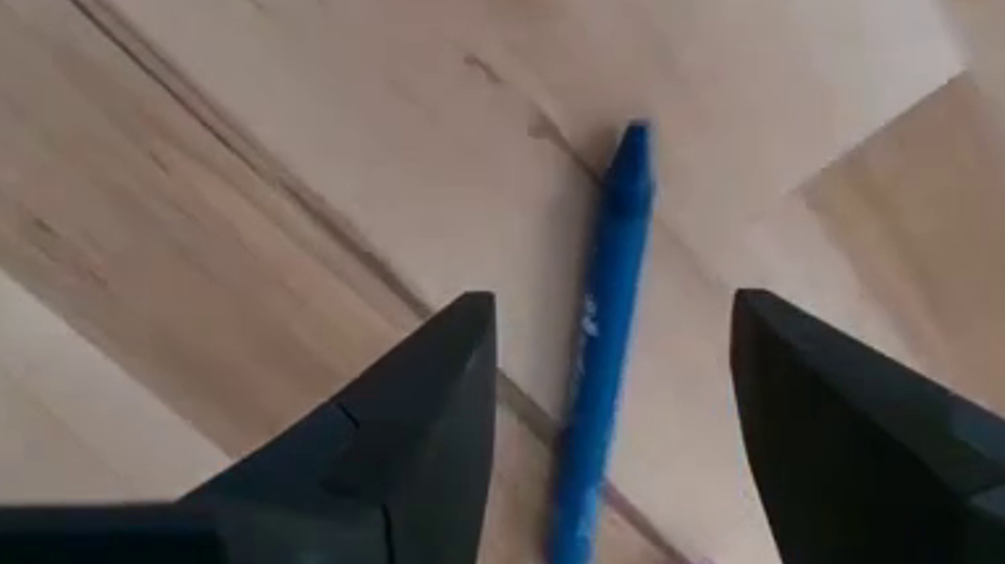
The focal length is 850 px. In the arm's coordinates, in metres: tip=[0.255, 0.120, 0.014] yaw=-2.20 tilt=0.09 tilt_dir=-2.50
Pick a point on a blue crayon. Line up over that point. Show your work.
Blue crayon: pixel (628, 182)
Going straight down, the gripper lands at: (597, 240)
Error right in the picture ≈ 0.005 m
Error up in the picture ≈ 0.010 m
Picture right, in the arm's axes = (cos(yaw), sin(yaw)) = (cos(-2.20), sin(-2.20)) = (-0.589, -0.808)
Picture up, in the arm's axes = (-sin(yaw), cos(yaw)) = (0.808, -0.589)
Move = error right × picture right + error up × picture up = 0.005 × (-0.589, -0.808) + 0.010 × (0.808, -0.589) = (0.005, -0.010) m
Target = tip + move = (0.255, 0.120) + (0.005, -0.010) = (0.260, 0.110) m
Distance to move = √(0.005² + (-0.010)²) = 0.011 m
Already lined up (within 0.02 m)? 0.011 < 0.02, so yes
